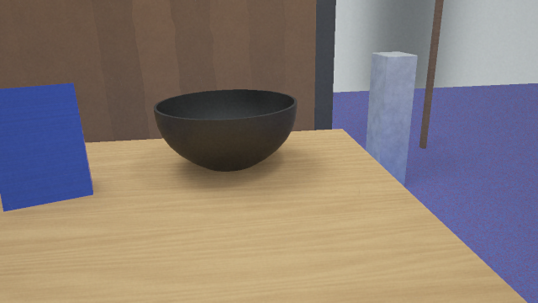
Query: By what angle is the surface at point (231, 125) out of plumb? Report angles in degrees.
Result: 2°
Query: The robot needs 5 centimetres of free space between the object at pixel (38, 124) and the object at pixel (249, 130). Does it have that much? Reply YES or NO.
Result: YES
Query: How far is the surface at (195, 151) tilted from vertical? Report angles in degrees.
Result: 30°
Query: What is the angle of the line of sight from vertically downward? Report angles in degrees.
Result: 71°
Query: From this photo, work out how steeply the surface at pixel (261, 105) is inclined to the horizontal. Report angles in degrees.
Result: 78°
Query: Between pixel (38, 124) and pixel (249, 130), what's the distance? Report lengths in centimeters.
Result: 31 centimetres
